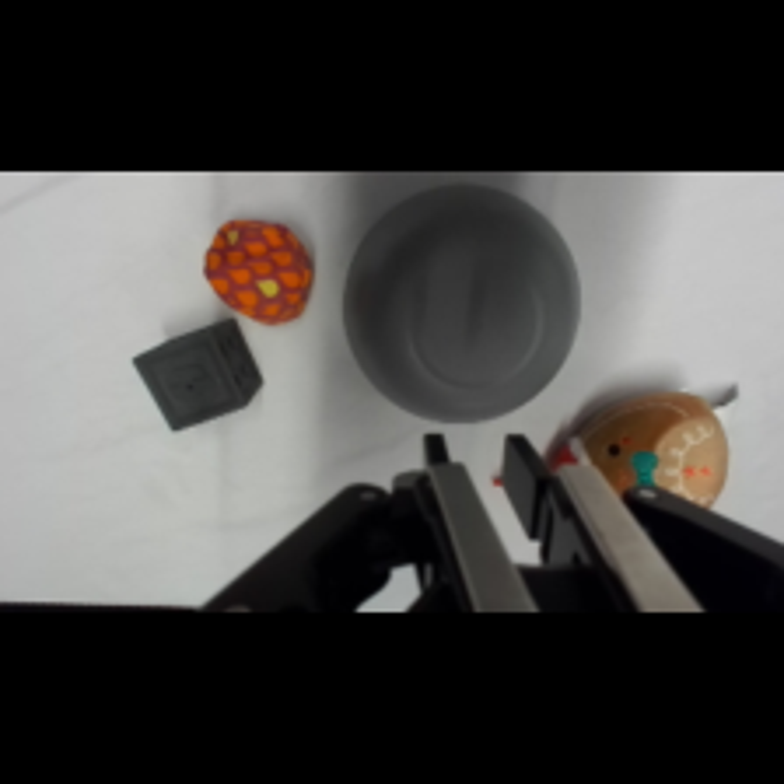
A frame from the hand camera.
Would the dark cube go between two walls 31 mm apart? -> no
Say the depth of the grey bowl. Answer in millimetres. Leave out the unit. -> 262
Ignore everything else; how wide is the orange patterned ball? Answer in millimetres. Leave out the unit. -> 65
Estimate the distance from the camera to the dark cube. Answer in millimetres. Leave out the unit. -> 281
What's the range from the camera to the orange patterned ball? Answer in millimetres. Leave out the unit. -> 267
